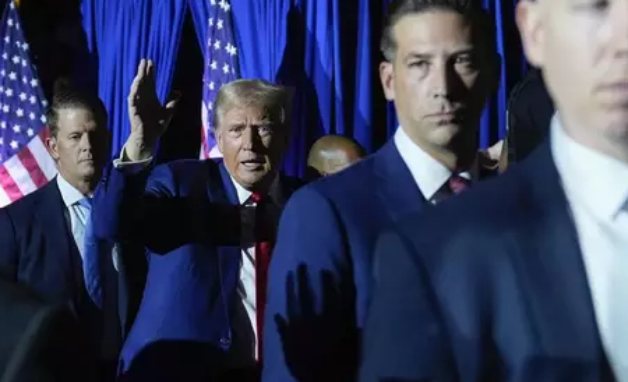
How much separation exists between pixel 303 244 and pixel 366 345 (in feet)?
1.88

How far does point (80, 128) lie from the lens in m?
3.90

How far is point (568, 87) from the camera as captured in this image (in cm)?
119

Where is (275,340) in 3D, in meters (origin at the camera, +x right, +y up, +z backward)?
(-0.07, -0.27, -1.81)

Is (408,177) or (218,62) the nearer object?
(408,177)

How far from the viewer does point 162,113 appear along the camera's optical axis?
2784 millimetres

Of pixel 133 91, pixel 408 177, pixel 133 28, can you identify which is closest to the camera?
pixel 408 177

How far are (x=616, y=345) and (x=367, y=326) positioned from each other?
29 cm

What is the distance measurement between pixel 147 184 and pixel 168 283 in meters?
0.31

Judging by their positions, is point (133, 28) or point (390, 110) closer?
point (390, 110)

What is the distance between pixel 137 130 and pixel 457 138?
48.2 inches

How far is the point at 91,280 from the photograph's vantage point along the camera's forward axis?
3.63 m

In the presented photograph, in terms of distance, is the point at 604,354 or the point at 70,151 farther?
the point at 70,151

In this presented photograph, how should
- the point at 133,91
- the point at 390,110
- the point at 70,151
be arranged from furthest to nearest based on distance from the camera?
the point at 390,110, the point at 70,151, the point at 133,91

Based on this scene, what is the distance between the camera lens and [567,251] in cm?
118

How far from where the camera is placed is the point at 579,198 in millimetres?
1221

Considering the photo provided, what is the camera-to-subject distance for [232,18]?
7342mm

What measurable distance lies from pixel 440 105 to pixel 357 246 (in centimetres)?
29

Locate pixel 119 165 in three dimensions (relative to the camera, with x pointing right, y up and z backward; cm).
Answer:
(-54, 7, -282)

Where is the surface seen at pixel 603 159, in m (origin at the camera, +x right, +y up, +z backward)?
(0.34, 0.04, -1.19)

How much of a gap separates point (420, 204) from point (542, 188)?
1.70 feet

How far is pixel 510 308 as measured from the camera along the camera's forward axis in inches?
45.9

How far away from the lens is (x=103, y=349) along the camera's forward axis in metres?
3.67
